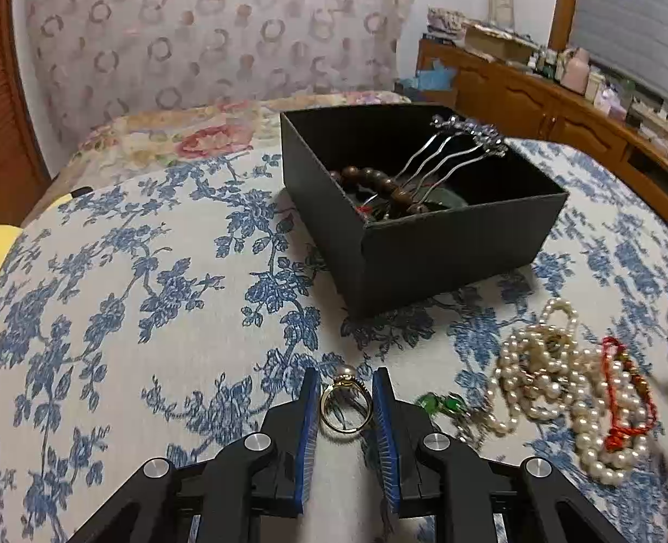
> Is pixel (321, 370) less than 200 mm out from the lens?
yes
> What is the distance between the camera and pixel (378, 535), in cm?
about 9.0 cm
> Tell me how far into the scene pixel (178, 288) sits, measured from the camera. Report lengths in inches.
about 6.6 in
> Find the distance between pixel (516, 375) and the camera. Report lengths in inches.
about 5.1 in
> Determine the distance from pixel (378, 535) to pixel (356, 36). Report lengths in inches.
about 86.9 in
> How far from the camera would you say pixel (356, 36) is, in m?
about 1.677 m
